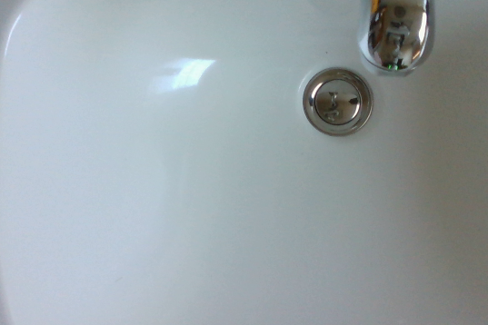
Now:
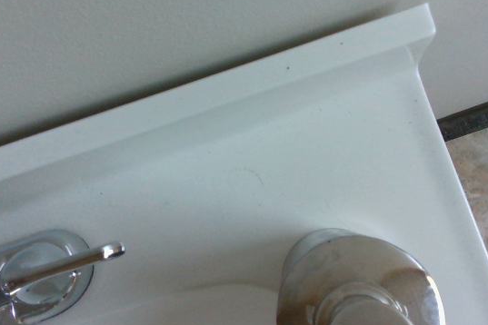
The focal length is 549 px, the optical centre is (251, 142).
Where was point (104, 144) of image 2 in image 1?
out of view
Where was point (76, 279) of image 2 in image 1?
out of view
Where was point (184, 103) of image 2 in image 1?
out of view
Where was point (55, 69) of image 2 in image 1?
out of view
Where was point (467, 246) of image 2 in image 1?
out of view
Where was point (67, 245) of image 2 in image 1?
out of view
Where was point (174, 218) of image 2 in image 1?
out of view
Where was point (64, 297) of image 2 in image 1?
out of view
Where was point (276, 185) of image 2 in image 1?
out of view
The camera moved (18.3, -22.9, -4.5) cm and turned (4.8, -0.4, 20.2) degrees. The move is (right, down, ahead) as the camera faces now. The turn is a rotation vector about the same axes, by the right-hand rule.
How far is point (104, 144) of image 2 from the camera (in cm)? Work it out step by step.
Match in image 1: out of view, so can't triangulate
Depth ≈ 32.6 cm
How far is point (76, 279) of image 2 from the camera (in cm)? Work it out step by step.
Match in image 1: out of view, so can't triangulate
Depth ≈ 35.0 cm
